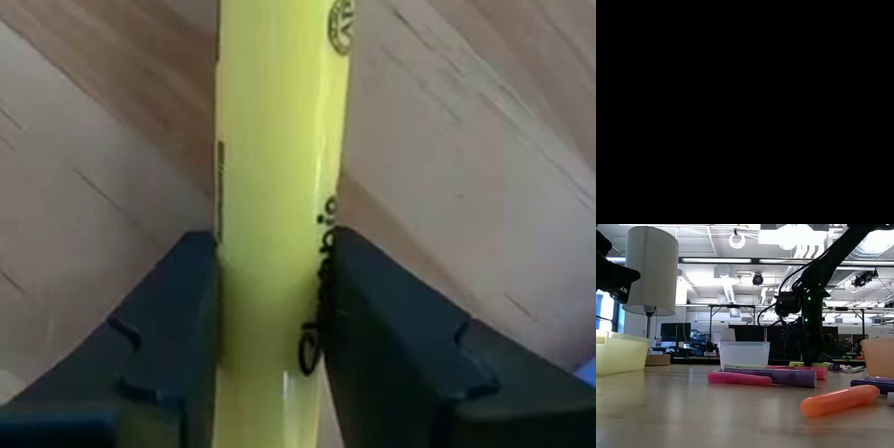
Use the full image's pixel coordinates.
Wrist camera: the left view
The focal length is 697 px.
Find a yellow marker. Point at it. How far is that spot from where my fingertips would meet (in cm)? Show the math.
Where the fingertips would meet: pixel (276, 254), depth ≈ 10.9 cm
Yellow marker: pixel (291, 9), depth ≈ 7.8 cm
Forward = object depth - fingertip depth = 7.8 - 10.9 = -3.1 cm
Right of the fingertips ≈ -0.1 cm
Down from the fingertips ≈ -3.3 cm
Total distance = √(forward² + right² + down²) = √((-3.1)² + (-0.1)² + (-3.3)²) = 4.5 cm
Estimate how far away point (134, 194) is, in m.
0.10
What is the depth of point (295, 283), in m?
0.09
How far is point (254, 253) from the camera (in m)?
0.09
